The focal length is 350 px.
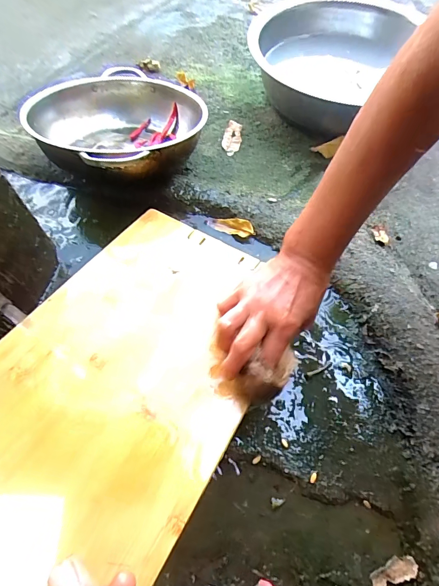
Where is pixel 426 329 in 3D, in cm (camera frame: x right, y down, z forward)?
(25.8, 4.6, 43.7)

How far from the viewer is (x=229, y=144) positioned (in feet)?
2.03

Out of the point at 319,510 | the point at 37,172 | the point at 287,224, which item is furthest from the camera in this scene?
the point at 37,172

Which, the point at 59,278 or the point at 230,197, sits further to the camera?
the point at 230,197

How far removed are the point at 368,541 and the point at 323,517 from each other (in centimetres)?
4.6

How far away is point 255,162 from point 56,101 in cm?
33.6

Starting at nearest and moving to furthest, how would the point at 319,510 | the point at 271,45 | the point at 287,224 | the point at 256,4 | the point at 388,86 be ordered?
the point at 388,86
the point at 319,510
the point at 287,224
the point at 271,45
the point at 256,4

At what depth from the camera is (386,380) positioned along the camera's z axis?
0.42 meters

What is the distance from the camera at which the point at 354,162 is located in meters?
0.29

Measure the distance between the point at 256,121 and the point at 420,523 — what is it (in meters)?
0.64

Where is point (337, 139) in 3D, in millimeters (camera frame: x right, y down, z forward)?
(202, -263, 605)

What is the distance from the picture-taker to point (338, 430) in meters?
0.39

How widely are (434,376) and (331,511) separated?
0.625 ft

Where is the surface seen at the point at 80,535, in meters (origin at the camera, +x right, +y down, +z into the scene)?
(-0.110, 0.192, 0.280)

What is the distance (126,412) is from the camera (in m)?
0.34

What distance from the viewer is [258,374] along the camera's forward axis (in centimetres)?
32.2

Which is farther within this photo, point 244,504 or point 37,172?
point 37,172

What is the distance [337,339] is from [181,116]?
1.500 feet

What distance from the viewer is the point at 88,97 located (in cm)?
60.3

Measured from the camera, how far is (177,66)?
0.76 metres

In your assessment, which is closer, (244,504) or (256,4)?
(244,504)

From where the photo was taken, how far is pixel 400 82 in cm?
25.5

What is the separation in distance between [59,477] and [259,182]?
488 mm
